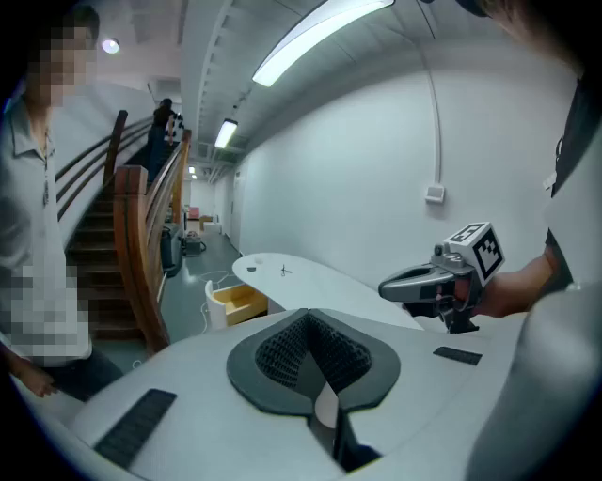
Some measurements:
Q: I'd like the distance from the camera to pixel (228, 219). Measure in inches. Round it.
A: 152 in.
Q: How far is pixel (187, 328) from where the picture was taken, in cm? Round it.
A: About 95 cm.
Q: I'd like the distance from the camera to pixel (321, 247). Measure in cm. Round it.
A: Around 112 cm.
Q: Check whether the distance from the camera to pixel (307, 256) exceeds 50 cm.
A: yes
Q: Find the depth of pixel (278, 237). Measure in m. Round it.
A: Estimated at 1.61 m.
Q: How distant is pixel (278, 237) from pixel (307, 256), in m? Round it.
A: About 0.52 m apart.
